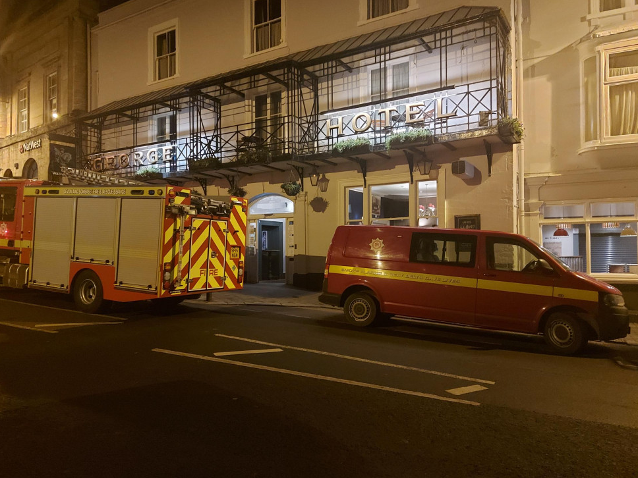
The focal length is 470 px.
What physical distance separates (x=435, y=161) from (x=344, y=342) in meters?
7.89

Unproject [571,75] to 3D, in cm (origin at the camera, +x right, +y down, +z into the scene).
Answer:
(696, -451, 1288)

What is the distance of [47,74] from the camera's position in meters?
24.7

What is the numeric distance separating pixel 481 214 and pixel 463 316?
561 centimetres

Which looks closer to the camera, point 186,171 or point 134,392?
point 134,392

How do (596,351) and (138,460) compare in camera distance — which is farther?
(596,351)

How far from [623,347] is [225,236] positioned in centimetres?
819

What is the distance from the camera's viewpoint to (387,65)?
49.3ft

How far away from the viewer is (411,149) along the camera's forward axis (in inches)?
530

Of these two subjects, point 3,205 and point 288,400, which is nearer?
point 288,400

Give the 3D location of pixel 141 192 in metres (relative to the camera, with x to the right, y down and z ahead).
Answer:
(-3.56, -0.93, 9.43)

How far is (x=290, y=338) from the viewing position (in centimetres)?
808

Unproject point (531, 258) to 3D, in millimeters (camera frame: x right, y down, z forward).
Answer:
(3741, 342, 8230)

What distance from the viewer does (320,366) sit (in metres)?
6.29

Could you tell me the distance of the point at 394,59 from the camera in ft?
48.1

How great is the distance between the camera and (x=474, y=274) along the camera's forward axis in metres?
8.38

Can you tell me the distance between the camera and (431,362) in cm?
670

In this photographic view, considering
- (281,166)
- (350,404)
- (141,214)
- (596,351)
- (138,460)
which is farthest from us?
(281,166)

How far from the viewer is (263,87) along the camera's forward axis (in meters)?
17.4

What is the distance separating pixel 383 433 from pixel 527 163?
11514mm

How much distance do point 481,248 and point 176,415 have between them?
611 cm

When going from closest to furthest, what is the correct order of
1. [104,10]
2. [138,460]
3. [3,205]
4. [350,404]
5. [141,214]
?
[138,460], [350,404], [141,214], [3,205], [104,10]

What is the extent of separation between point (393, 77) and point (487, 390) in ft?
38.5
